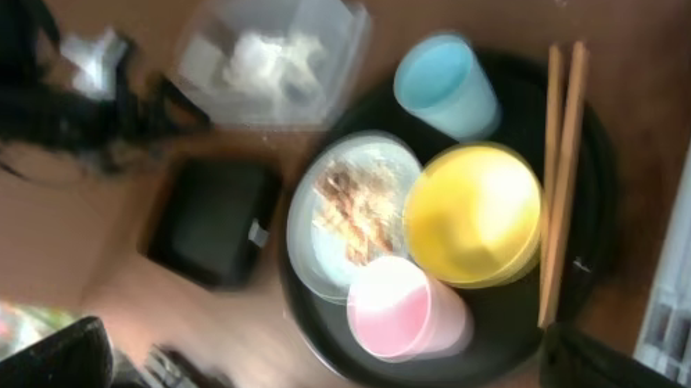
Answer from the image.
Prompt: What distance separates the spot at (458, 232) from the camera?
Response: The spot at (458, 232) sits about 42.5 cm away.

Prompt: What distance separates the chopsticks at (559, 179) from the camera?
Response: The chopsticks at (559, 179) sits about 37.2 cm away.

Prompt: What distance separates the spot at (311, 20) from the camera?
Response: The spot at (311, 20) sits about 62.0 cm away.

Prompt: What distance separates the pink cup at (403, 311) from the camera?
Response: The pink cup at (403, 311) sits about 35.3 cm away.

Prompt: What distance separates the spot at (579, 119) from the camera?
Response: The spot at (579, 119) sits about 38.1 cm away.

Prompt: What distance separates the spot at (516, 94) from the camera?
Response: The spot at (516, 94) sits about 44.3 cm away.

